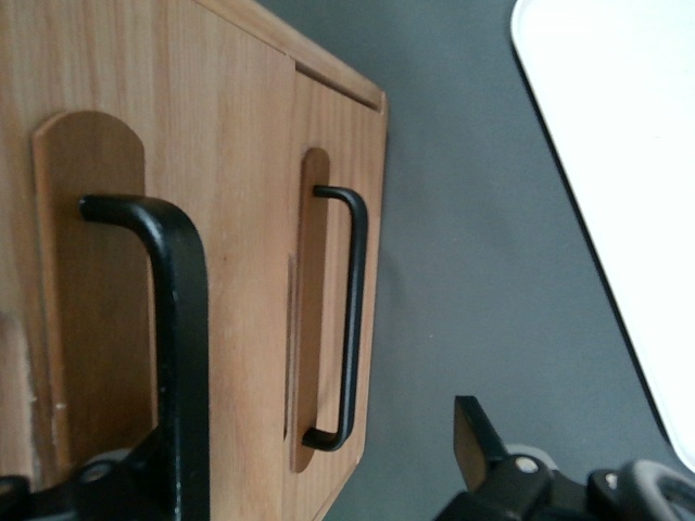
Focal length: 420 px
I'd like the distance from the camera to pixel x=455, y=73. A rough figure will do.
About 13 in

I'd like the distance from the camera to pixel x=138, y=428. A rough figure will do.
About 6 in

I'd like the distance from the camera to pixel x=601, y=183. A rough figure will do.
About 12 in

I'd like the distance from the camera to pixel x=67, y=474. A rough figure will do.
About 5 in

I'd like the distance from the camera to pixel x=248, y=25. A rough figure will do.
About 7 in

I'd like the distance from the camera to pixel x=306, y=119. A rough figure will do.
About 9 in

